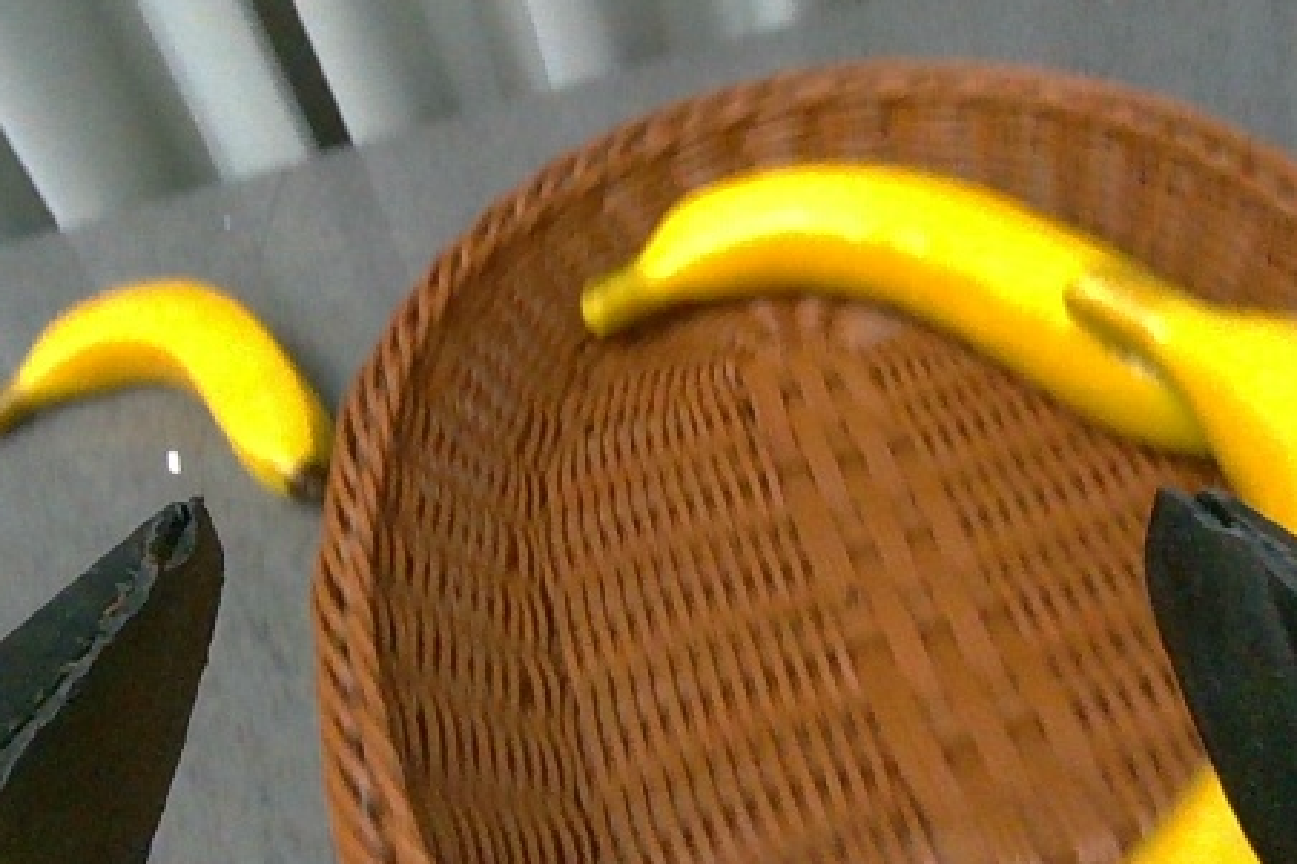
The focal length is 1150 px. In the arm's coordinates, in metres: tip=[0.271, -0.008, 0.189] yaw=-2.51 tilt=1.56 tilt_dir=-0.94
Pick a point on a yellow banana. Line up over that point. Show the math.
Yellow banana: at (931, 245)
Where the gripper would land: below the picture
Error right in the picture ≈ 0.069 m
Error up in the picture ≈ 0.211 m
Picture right, in the arm's axes = (cos(yaw), sin(yaw)) = (cos(-2.51), sin(-2.51)) = (-0.807, -0.590)
Picture up, in the arm's axes = (-sin(yaw), cos(yaw)) = (0.590, -0.807)
Move = error right × picture right + error up × picture up = 0.069 × (-0.807, -0.590) + 0.211 × (0.590, -0.807) = (0.069, -0.211) m
New position = tip + move = (0.271, -0.008) + (0.069, -0.211) = (0.340, -0.219) m
Length of the move = √(0.069² + (-0.211)²) = 0.222 m
Already lined up (within 0.02 m)? 0.222 ≥ 0.02, so no
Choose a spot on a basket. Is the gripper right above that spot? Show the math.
Basket: at (733, 618)
Where the gripper would land: below the picture
Error right in the picture ≈ -0.009 m
Error up in the picture ≈ 0.124 m
Picture right, in the arm's axes = (cos(yaw), sin(yaw)) = (cos(-2.51), sin(-2.51)) = (-0.807, -0.590)
Picture up, in the arm's axes = (-sin(yaw), cos(yaw)) = (0.590, -0.807)
Move = error right × picture right + error up × picture up = -0.009 × (-0.807, -0.590) + 0.124 × (0.590, -0.807) = (0.080, -0.095) m
New position = tip + move = (0.271, -0.008) + (0.080, -0.095) = (0.351, -0.103) m
Length of the move = √(0.080² + (-0.095)²) = 0.124 m
Lined up (within 0.02 m)? 0.124 ≥ 0.02, so no
